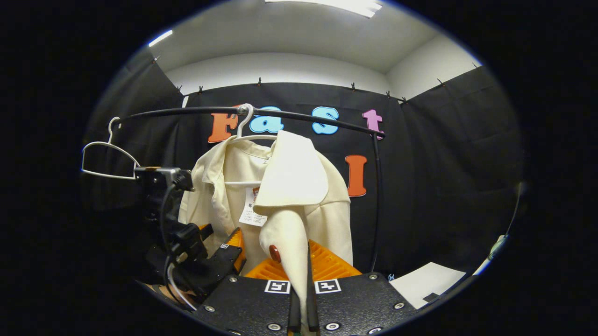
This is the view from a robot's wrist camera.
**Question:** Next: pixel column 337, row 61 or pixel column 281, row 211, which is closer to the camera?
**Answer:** pixel column 281, row 211

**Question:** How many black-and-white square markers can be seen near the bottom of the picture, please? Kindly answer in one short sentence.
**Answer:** There are two black-and-white square markers.

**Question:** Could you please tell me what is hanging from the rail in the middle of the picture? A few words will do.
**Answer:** A cream-coloured garment

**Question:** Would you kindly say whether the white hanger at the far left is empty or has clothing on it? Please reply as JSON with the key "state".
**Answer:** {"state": "empty"}

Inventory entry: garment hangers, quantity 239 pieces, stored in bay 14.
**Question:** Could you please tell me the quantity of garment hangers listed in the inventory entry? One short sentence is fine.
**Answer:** The entry lists 239 pieces.

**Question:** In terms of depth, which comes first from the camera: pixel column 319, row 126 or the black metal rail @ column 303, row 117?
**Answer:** black metal rail @ column 303, row 117

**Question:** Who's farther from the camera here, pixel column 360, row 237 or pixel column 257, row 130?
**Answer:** pixel column 257, row 130

